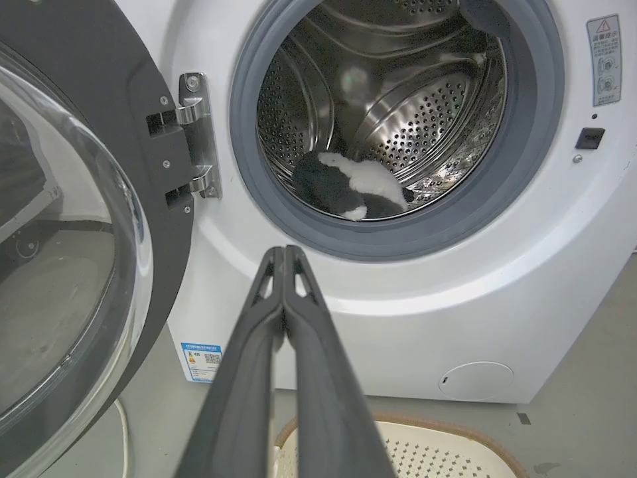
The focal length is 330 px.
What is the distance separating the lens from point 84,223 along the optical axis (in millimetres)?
214

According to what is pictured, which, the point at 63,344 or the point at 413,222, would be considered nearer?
the point at 63,344

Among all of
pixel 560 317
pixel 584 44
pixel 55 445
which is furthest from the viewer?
pixel 560 317

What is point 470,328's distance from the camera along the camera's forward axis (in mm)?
481

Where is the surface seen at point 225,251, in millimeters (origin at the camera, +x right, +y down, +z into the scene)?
(-125, 18, 421)

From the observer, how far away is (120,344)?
0.740ft

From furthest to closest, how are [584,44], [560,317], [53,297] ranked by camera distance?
[560,317] → [584,44] → [53,297]

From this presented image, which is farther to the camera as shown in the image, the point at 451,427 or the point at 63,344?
the point at 451,427

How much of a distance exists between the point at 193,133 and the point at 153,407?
20.19 inches

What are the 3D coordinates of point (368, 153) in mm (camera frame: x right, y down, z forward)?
(98, -172, 660)

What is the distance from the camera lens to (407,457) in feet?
1.499

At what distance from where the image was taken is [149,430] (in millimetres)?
536

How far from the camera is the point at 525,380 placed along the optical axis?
549 millimetres

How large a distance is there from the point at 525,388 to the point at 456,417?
123 millimetres

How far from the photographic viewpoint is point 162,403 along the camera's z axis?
575 mm

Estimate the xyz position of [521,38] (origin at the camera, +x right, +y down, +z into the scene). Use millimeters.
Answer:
(188, -186, 308)

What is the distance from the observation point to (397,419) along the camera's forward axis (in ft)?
1.423

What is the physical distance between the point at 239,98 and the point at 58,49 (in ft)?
0.546

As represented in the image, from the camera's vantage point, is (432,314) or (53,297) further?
(432,314)

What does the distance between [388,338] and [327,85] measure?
1.486 ft

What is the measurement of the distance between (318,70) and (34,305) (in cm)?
54.5

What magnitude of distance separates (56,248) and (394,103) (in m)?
0.590

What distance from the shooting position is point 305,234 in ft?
1.385
